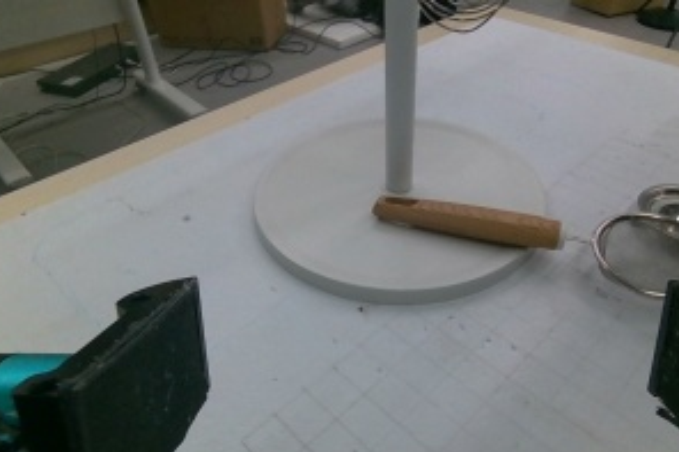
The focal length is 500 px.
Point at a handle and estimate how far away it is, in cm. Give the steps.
Position in the image: (464, 221)
Edge pixels: (375, 206), (563, 237)
Apparent size = sqrt((563 - 375)^2 + (237 - 206)^2) = 191 px
Physical size: about 11.9 cm
Depth = focal length * physical size / apparent size = 500 * 11.9 / 191 = 31.2 cm
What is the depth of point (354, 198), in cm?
35.3
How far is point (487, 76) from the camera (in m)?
0.523
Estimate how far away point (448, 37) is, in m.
0.605
